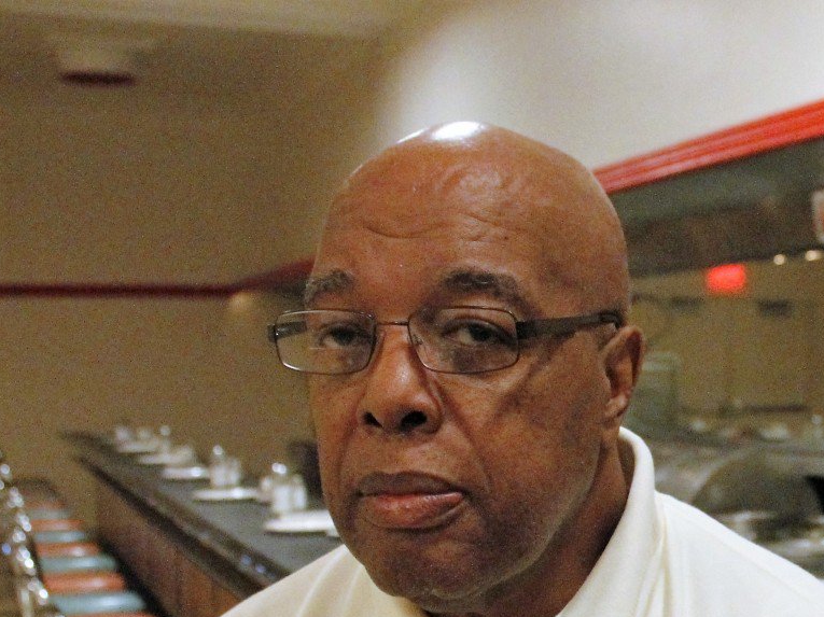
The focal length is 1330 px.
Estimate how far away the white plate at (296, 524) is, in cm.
442.2
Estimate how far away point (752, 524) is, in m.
4.59
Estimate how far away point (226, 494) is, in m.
5.66
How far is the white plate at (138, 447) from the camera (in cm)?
860.2
